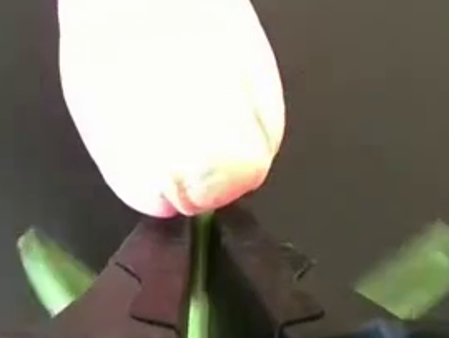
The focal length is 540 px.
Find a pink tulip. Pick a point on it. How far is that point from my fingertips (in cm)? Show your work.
Where the fingertips would meet: at (199, 224), depth: about 11.0 cm
Pink tulip: at (170, 74), depth: about 8.9 cm
Ahead = object depth - fingertip depth = 8.9 - 11.0 = -2.1 cm
Right of the fingertips: about -0.7 cm
Down from the fingertips: about -2.8 cm
Total distance = sqrt(ahead^2 + right^2 + down^2) = sqrt((-2.1)^2 + (-0.7)^2 + (-2.8)^2) = 3.6 cm
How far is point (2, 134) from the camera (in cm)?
12.5
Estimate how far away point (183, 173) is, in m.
0.089
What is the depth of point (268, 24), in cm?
13.3
